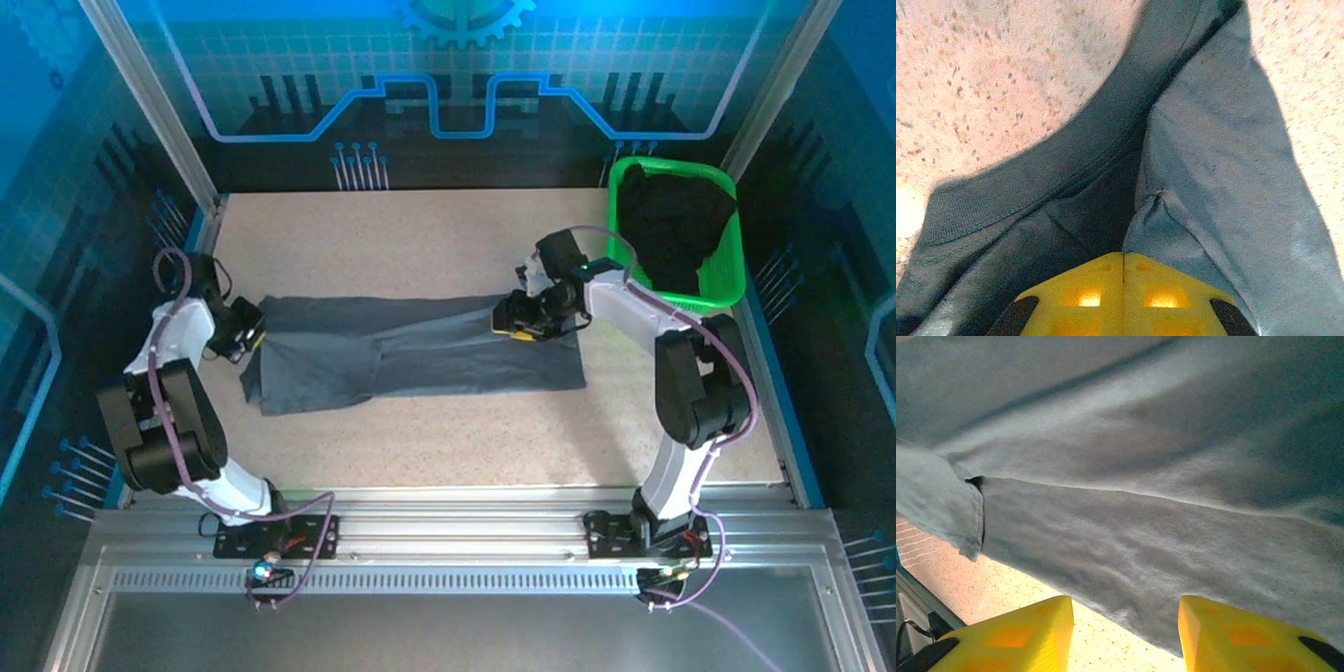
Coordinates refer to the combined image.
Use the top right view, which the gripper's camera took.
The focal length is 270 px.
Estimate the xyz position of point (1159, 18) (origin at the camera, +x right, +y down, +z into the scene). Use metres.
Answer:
(0.021, -0.081, 0.146)

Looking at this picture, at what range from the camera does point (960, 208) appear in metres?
0.13

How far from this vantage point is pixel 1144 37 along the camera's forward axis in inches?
5.76

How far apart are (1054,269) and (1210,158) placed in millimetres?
120

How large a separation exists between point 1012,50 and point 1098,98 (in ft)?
0.15

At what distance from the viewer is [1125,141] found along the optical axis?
0.16 meters

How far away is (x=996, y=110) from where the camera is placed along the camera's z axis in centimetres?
13.2

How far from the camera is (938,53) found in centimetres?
11.8

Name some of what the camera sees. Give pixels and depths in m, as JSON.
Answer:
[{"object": "ribbed collar", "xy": [1029, 189], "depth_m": 0.144}]

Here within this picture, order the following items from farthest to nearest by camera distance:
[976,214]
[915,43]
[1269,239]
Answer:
1. [1269,239]
2. [976,214]
3. [915,43]

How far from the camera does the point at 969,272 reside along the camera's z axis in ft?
0.44

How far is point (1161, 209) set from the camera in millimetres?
155

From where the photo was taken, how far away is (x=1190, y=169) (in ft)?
0.59

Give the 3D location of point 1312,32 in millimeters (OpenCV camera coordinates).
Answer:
(130, -92, 183)

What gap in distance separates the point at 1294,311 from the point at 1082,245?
0.23 metres

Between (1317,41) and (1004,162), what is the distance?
0.717ft

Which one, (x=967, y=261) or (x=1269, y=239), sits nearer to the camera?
(x=967, y=261)

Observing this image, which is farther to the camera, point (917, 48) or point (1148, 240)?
point (1148, 240)
